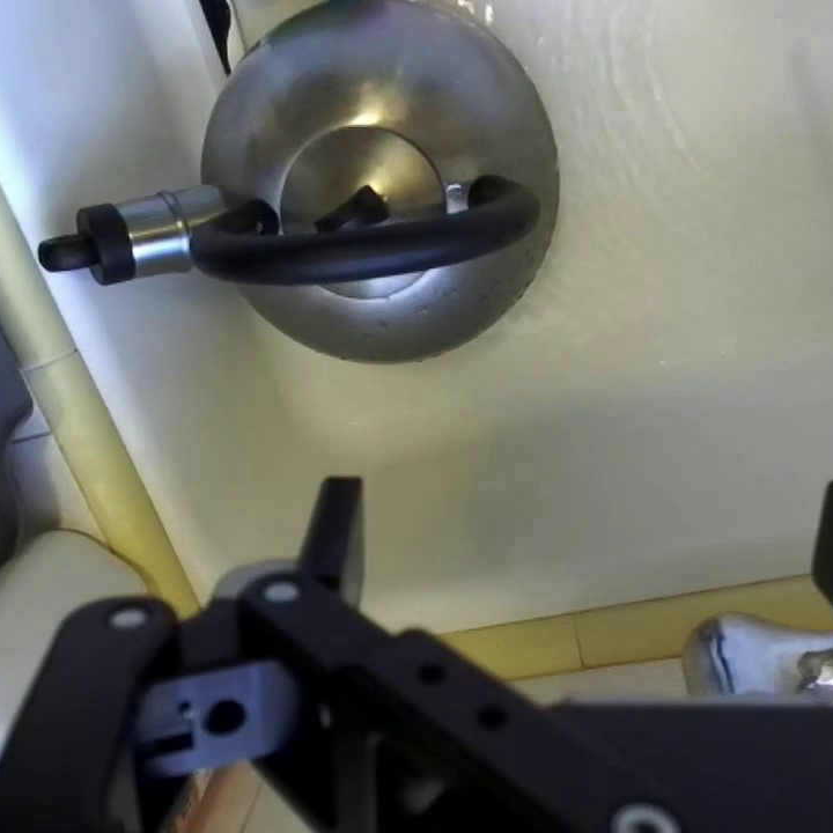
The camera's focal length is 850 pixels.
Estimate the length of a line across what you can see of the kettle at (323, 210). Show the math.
Actual size ~ 16.8 cm
Edge pixels: (218, 97), (451, 348)
Size in the image = sqrt((451 - 218)**2 + (348 - 97)**2) = 342 px
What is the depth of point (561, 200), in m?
0.501
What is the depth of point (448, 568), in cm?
46.1
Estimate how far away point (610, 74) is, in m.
0.469
